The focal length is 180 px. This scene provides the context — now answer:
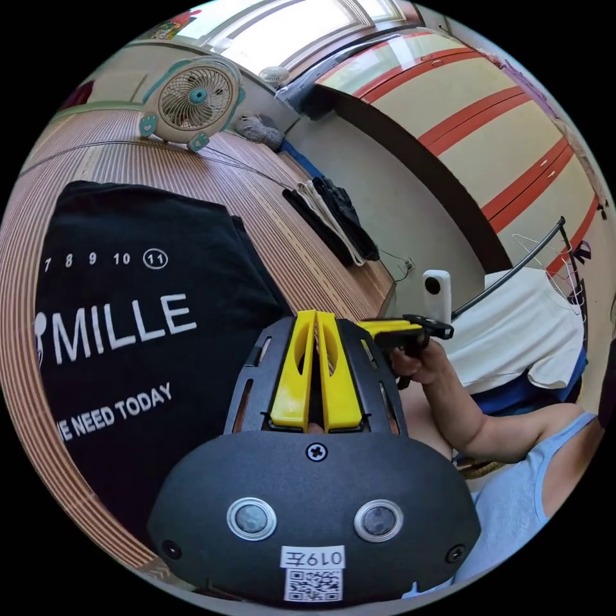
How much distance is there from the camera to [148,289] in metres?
0.160

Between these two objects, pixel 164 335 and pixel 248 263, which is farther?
pixel 248 263

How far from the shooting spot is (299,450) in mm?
47

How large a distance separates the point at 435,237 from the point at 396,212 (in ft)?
1.369

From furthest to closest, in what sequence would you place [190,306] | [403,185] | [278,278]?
[403,185] > [278,278] > [190,306]

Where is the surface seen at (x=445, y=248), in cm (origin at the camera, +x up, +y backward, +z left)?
(58.9, -130.5, -121.1)

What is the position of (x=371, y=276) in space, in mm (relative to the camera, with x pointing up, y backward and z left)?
(207, -942, -332)

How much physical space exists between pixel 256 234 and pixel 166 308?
0.974 ft

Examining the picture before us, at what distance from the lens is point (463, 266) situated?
127.8 centimetres

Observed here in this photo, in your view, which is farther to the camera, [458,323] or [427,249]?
[427,249]

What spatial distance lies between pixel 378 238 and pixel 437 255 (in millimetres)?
565

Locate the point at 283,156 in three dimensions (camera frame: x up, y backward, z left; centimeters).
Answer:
(148.7, -132.0, 25.8)

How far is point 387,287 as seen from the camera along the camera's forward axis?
3.688 feet

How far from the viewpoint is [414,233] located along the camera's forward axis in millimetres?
1384

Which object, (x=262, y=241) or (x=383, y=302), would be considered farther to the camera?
(x=383, y=302)

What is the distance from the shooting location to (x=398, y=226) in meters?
1.421

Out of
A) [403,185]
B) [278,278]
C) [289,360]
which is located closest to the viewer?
[289,360]

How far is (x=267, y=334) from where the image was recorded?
0.100 metres

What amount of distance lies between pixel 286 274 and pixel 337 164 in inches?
68.16

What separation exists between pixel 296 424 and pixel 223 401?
0.487ft

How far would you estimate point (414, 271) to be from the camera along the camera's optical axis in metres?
1.491

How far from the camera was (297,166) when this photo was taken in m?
1.348

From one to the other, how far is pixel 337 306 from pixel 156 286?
406 mm
